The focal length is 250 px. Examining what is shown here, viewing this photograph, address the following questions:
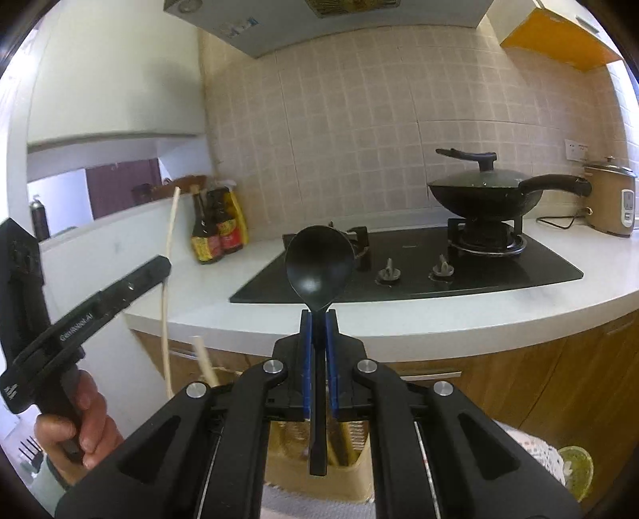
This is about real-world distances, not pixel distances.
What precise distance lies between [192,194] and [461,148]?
3.038 feet

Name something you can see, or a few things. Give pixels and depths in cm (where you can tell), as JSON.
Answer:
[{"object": "black spoon", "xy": [319, 261], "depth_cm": 13.6}, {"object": "rice cooker", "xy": [611, 199]}, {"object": "black gas hob", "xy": [459, 267], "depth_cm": 42.2}, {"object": "chopstick", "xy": [170, 230]}, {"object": "cardboard box", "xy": [287, 475]}, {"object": "lidded black wok", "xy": [485, 191], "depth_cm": 37.9}]

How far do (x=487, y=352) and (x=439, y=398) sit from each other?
11.92 inches

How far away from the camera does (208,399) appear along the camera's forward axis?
6.2cm

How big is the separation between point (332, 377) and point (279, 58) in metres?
1.038

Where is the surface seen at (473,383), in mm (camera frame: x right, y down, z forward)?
(257, 204, 310)

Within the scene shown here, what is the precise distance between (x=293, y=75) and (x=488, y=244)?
33.36 inches

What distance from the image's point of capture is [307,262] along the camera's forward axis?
0.447 feet

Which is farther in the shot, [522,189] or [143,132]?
[143,132]

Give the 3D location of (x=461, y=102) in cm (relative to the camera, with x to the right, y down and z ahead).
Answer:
(49.1, -54.1, 60.9)

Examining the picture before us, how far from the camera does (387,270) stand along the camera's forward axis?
426 mm

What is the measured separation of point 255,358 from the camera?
41.5 cm

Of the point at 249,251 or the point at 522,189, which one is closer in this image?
the point at 522,189

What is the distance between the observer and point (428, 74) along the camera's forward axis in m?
0.603

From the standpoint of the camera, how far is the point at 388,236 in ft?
2.280

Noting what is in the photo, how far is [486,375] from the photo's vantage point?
0.985 feet

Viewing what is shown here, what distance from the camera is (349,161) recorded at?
80.0cm
